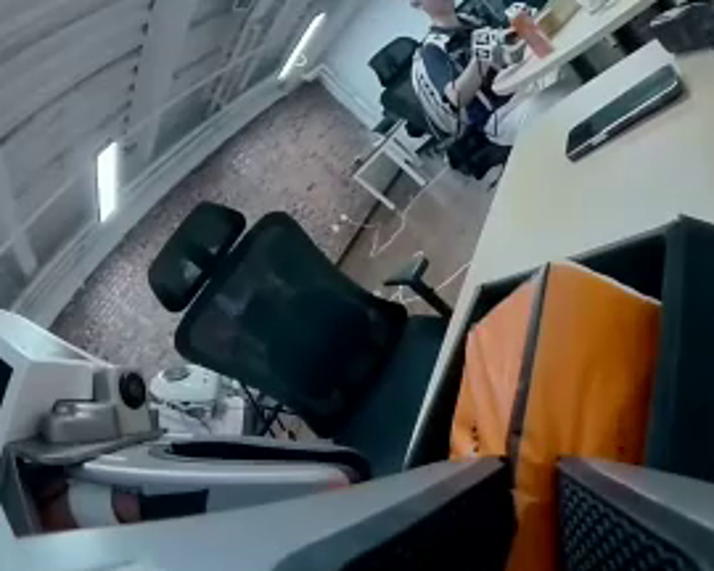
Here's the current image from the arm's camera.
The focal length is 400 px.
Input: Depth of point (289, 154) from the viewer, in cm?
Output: Roughly 535.8 cm from the viewpoint.
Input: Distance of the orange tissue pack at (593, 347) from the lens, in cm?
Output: Roughly 10.8 cm.
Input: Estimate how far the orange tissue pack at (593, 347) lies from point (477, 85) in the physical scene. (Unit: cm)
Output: Somewhere around 179.5 cm.
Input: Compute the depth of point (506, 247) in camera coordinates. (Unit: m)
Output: 0.432 m.
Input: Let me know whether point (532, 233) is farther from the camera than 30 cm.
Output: yes
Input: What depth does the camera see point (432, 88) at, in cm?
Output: Point (432, 88) sits about 182.8 cm away.
